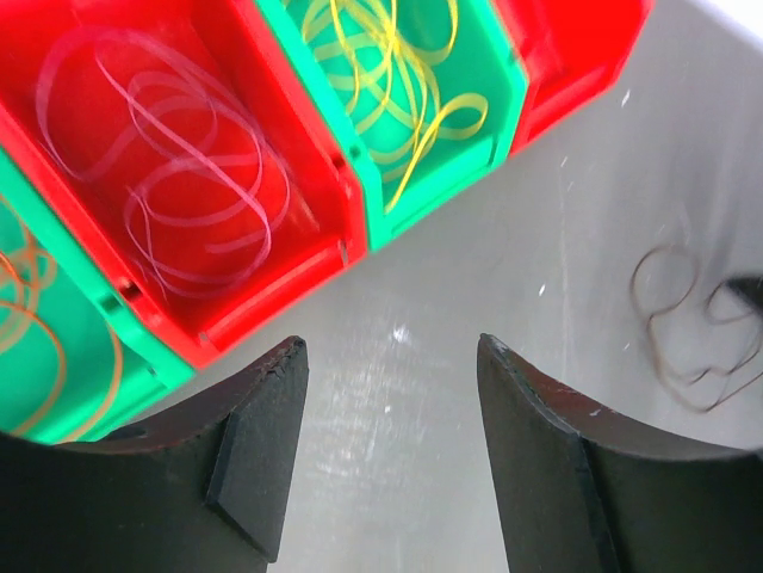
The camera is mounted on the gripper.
Input: Quick check: fingertips to the green plastic bin at (x=483, y=65), along the approach axis, how far, in centimeters?
Output: 19.1 cm
Input: how much left or right till im lined up with the green plastic bin at (x=483, y=65)
(in centimeters)
Output: right 5.3 cm
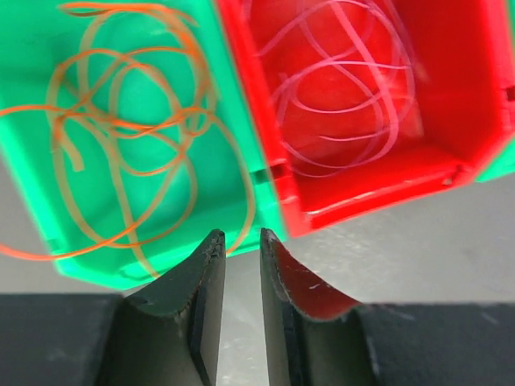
Input: Quick check: fingertips to the green plastic bin at (x=13, y=35), along the approach axis, how far, in centimeters?
Output: 9.9 cm
Input: how much left or right till im lined up with the green plastic bin at (x=13, y=35)
(in centimeters)
Output: left 12.3 cm
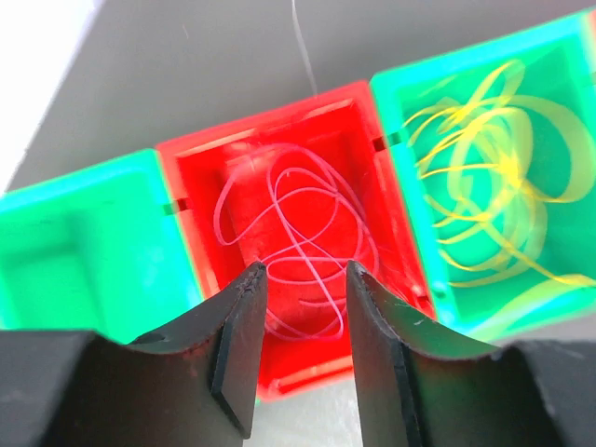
Input: Quick check: fingertips to the green plastic bin at (x=94, y=258), along the approach axis, how far, in centimeters?
Output: 7.7 cm
Input: how much left or right till im lined up with the green plastic bin at (x=94, y=258)
(in centimeters)
Output: left 16.4 cm
